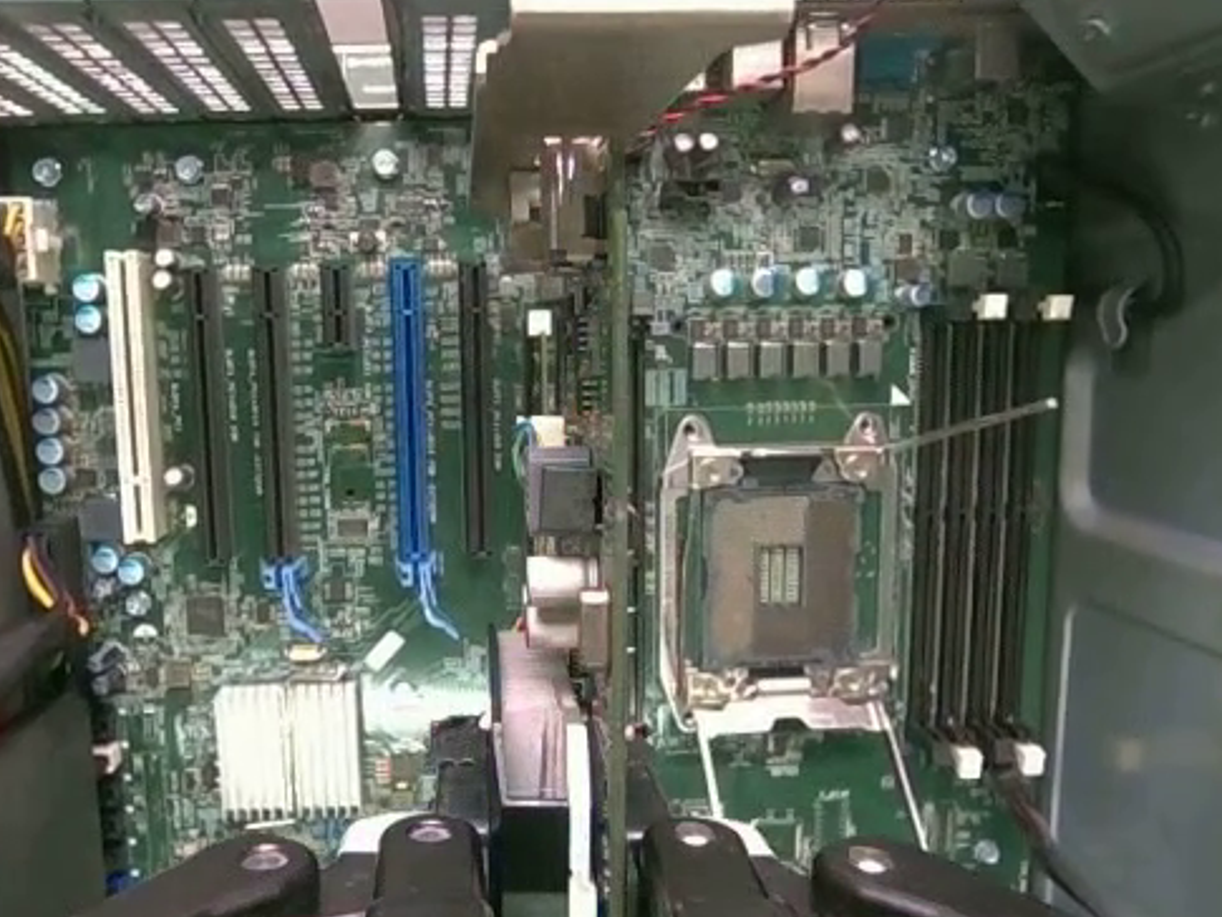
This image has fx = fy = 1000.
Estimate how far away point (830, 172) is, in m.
0.30
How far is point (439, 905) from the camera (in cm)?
9.2
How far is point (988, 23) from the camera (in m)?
0.27
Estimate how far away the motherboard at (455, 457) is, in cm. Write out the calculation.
True span ≈ 31.5 cm
Edge pixels: (37, 455), (1050, 461)
Span in pixels = √((1050 - 37)² + (461 - 455)²) = 1013 px
Distance = focal length · true span / span in pixels = 1000 · 31.5 / 1013 = 31.1 cm
